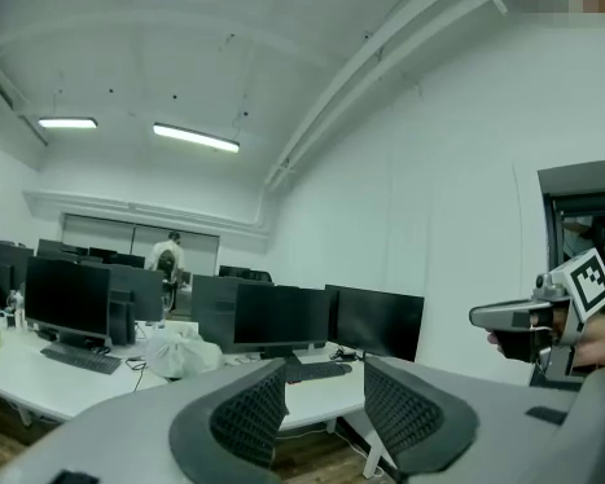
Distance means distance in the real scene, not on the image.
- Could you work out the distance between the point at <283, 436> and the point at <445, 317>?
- 147.3cm or so.
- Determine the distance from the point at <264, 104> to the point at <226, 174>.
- ~167.0cm
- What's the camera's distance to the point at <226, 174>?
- Roughly 368.8cm from the viewpoint.
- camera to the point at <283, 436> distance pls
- Estimated at 109.2cm.
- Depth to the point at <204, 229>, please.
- Around 369.4cm.
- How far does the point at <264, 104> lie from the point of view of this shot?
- It's roughly 243.5cm from the lens.
